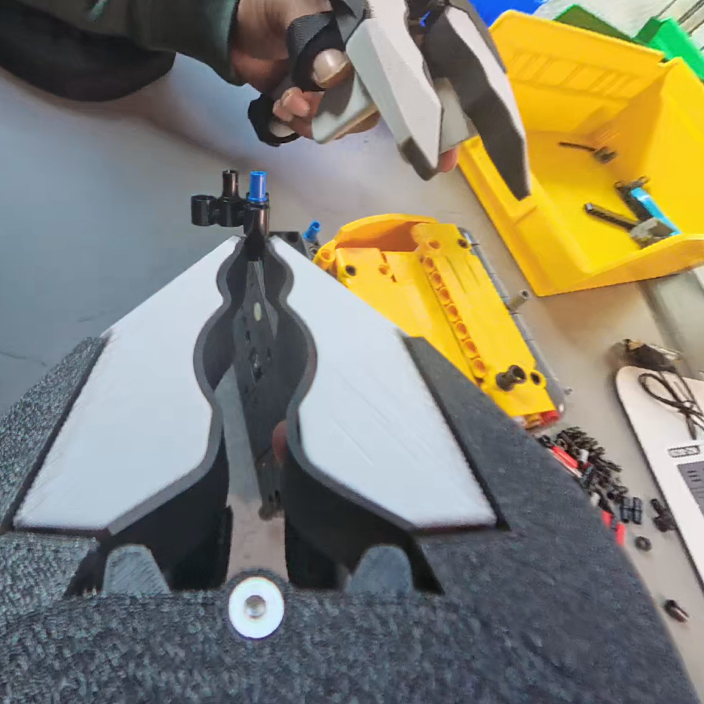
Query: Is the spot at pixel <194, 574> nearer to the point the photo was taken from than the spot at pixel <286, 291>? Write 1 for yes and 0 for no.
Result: 0
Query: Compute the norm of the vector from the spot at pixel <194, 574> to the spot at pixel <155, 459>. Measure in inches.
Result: 5.8 in
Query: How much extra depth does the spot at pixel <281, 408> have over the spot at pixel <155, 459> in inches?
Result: 4.6 in
